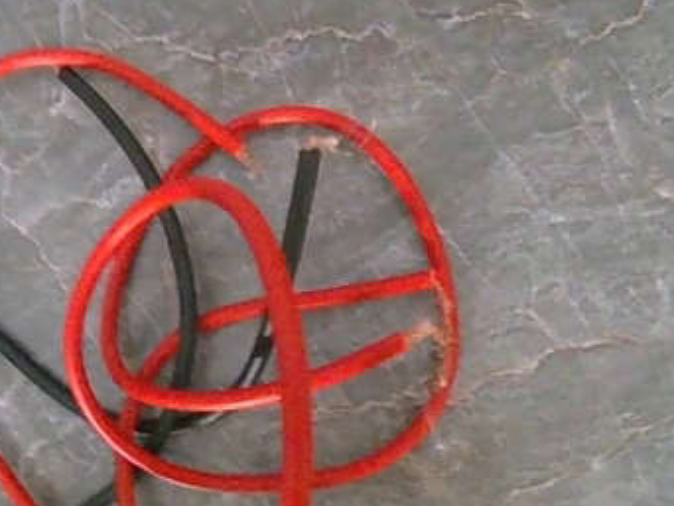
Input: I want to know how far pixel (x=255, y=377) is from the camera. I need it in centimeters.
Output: 14.1
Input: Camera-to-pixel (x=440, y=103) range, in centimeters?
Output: 14.6
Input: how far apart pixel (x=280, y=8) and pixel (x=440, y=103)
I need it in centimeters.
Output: 3.5
